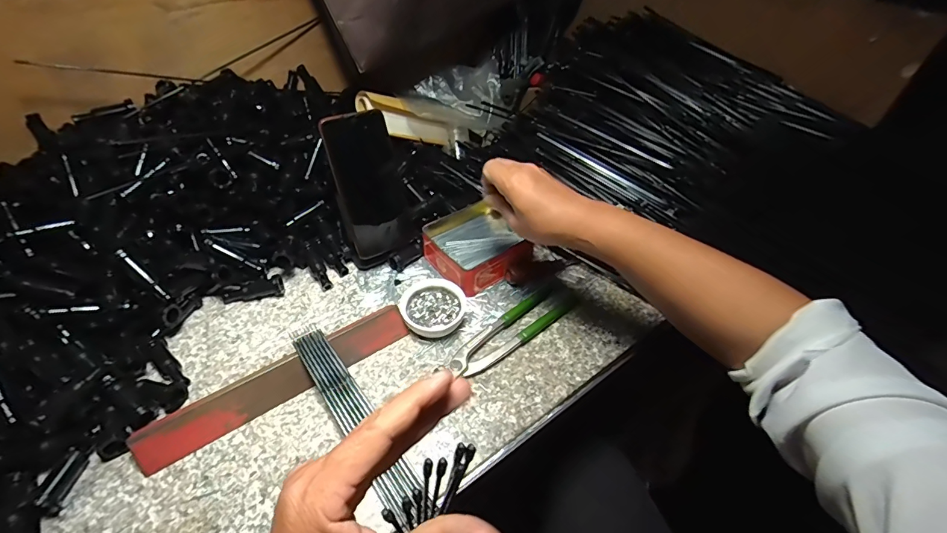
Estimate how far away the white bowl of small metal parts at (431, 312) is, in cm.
49.2
